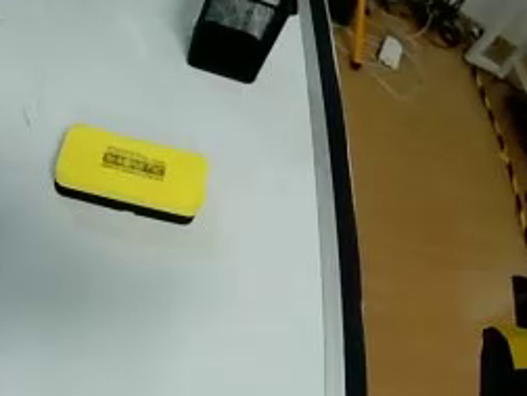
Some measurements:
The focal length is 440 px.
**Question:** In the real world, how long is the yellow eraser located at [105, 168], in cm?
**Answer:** around 10.7cm

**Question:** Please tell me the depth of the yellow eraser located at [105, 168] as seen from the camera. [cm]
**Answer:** That's 30.4cm.

